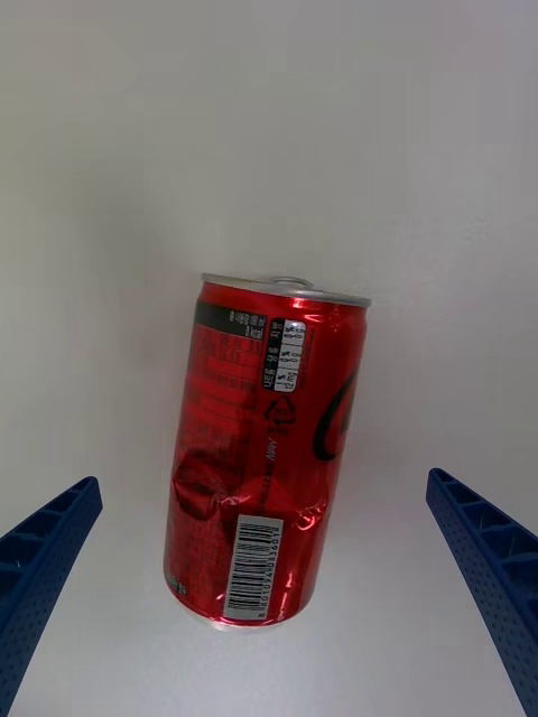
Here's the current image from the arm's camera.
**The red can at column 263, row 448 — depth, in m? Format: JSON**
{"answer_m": 0.120}

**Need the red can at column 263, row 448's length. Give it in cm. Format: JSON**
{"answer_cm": 11.3}

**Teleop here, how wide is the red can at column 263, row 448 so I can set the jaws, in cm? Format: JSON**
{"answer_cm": 5.1}

